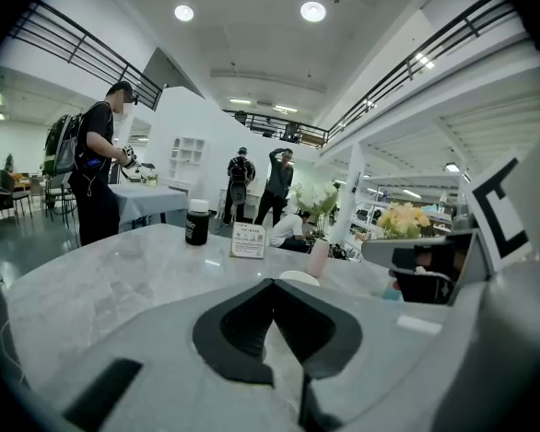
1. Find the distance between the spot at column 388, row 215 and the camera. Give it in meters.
0.342 meters
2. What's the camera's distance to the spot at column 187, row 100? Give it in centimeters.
282.3 centimeters
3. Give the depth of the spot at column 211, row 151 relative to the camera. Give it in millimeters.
3185 millimeters
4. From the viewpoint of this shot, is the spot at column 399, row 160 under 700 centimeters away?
yep
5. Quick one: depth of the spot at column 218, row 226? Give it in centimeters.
289.9 centimeters
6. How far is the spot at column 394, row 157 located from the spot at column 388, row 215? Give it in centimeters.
422.4 centimeters
